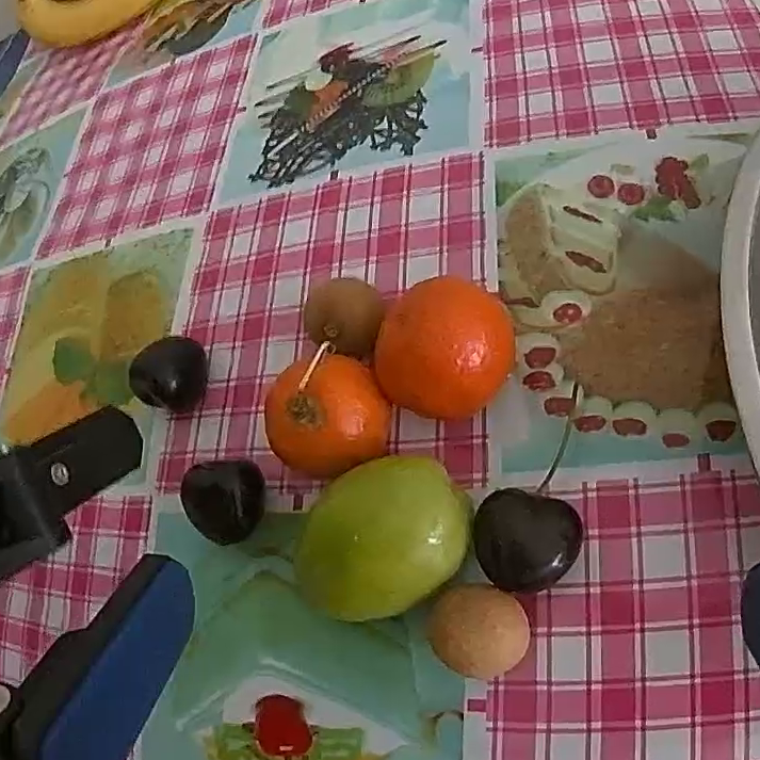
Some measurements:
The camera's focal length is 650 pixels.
gripper aperture needed for the small brown fruit @ (x=481, y=628)?
(A) 2.6 cm
(B) 0.7 cm
(C) 1.3 cm

(A)

Which is the more faraway one, the green apple @ (x=384, y=535) or the kiwi @ (x=344, y=314)?
(A) the kiwi
(B) the green apple

(A)

Calculate the distance from the kiwi @ (x=344, y=314) to the small brown fruit @ (x=481, y=628).
(A) 10.1 cm
(B) 7.1 cm
(C) 14.4 cm

(A)

